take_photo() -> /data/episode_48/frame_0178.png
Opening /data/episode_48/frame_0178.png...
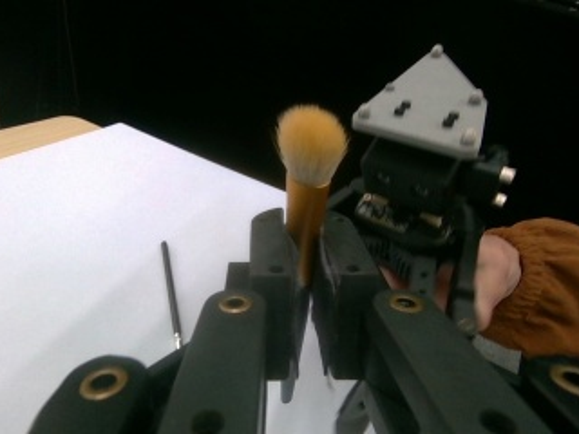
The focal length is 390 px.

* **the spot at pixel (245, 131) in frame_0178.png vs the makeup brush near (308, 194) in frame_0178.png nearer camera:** The makeup brush near (308, 194) in frame_0178.png
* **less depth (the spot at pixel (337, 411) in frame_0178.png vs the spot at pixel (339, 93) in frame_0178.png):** The spot at pixel (337, 411) in frame_0178.png
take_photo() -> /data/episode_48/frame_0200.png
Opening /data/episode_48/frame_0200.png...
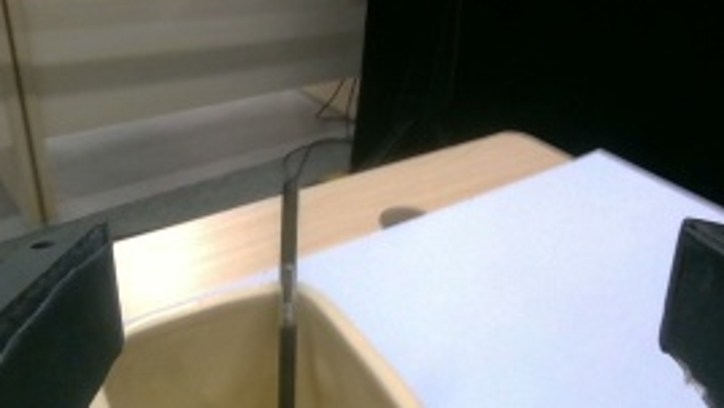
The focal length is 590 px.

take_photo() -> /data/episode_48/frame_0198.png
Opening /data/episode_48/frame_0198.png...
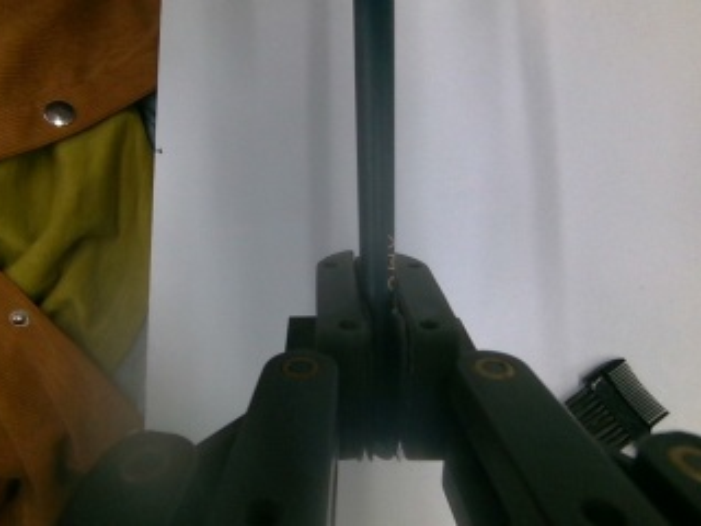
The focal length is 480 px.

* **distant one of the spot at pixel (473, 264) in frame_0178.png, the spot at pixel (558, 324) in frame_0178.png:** The spot at pixel (558, 324) in frame_0178.png
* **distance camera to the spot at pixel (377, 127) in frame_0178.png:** 19.3 centimeters
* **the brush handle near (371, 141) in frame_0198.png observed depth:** 8.5 centimeters
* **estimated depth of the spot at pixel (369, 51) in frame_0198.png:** 8.0 centimeters
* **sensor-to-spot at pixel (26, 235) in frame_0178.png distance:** 32.7 centimeters
